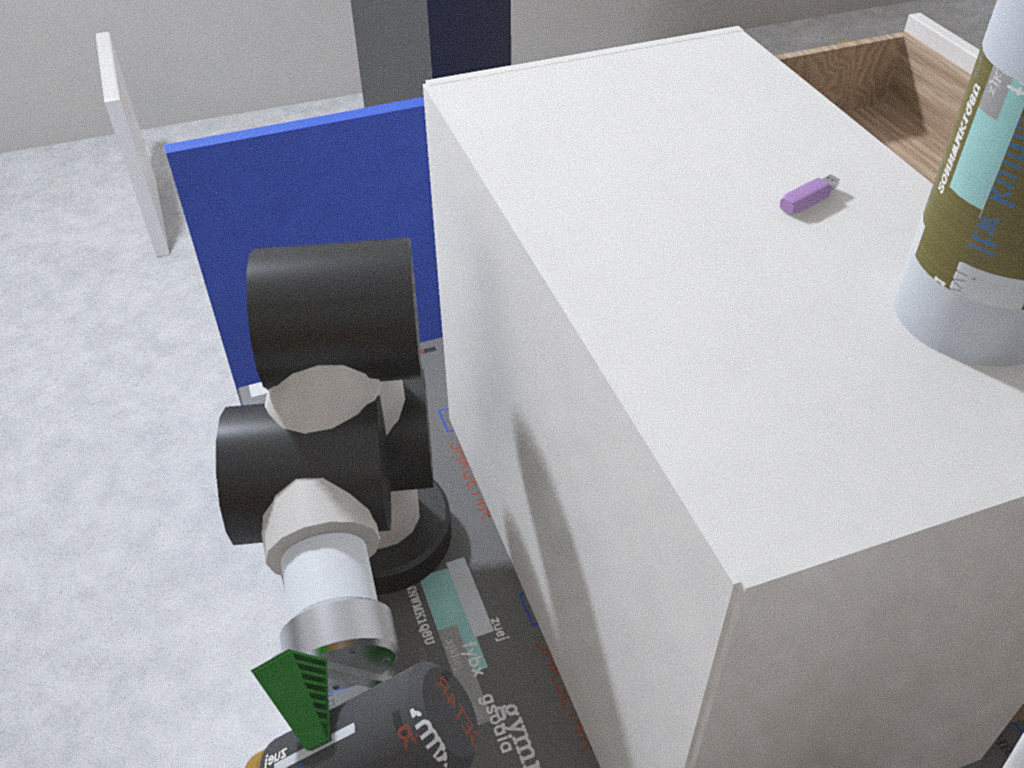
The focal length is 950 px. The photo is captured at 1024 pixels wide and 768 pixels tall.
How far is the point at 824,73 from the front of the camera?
86.5 cm

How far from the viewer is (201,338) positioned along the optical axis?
2278 mm

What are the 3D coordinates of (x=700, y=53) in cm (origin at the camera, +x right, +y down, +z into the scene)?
(15.6, -27.4, 79.1)

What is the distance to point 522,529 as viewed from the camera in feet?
2.665

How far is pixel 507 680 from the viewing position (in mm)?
808

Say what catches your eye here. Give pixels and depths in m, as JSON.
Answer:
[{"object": "plug", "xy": [808, 194], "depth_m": 0.620}]

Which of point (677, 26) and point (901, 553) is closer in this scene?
point (901, 553)

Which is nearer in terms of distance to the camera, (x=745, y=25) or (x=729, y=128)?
(x=729, y=128)

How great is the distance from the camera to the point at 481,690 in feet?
2.630

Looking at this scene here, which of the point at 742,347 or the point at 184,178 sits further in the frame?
the point at 184,178

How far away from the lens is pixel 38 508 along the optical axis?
75.35 inches

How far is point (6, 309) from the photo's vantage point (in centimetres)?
236.2

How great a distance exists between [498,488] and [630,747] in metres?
0.279

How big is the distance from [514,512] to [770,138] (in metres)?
0.369

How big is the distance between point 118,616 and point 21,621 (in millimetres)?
174

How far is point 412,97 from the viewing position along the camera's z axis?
5.987 ft

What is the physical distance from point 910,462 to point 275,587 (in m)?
1.491

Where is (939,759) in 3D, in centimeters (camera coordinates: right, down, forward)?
(32.0, 28.1, 71.4)
